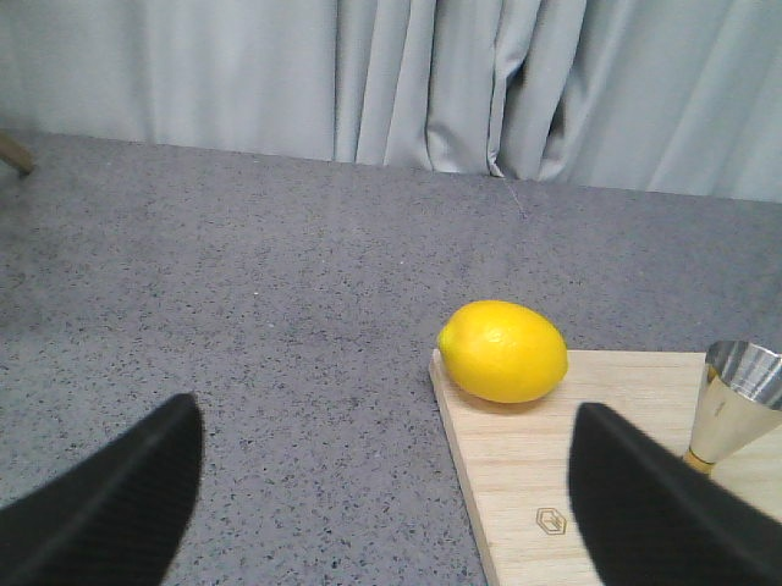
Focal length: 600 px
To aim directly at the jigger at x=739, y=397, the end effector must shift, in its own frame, down.
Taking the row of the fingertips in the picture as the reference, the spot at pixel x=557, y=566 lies below it.
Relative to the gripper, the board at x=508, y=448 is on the right.
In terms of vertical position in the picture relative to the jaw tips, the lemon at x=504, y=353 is further up.
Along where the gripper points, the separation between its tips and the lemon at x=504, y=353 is 22.1 centimetres.
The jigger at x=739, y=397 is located 22.2 centimetres from the end effector's fingertips.
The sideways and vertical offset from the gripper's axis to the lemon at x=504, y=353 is 7.0 centimetres right and 10.2 centimetres down.
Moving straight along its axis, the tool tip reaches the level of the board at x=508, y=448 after 21.1 centimetres.
